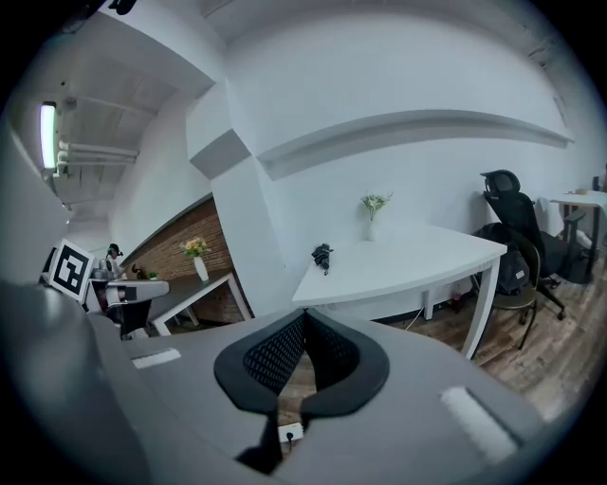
Input: Which of the spot seen at x=205, y=290 and the spot seen at x=322, y=255 is the camera farther from?
Output: In terms of distance to the camera, between the spot seen at x=205, y=290 and the spot seen at x=322, y=255 the larger belongs to the spot seen at x=205, y=290.
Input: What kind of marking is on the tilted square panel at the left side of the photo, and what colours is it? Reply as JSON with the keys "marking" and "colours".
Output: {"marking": "blocky square fiducial-style marker", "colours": ["black", "white"]}
Input: If I drew a straight line from the spot seen at x=205, y=290 to the spot seen at x=322, y=255, how long would it be in centimeters?
Output: From the spot seen at x=205, y=290 to the spot seen at x=322, y=255 it is 90.8 centimetres.
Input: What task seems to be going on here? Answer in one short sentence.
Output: No clear task is under way; the camera is just facing a white table with nothing being held.
Input: Estimate the camera's range to point x=392, y=222. Use centimeters.
Output: The distance between the lens and point x=392, y=222 is 84.0 centimetres.
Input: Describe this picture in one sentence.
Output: A fisheye view of a white-walled room shows a white table with a vase of greenery and a small black object on it, black chairs to the right, another vase of flowers to the left, and grey and black equipment parts in the foreground.
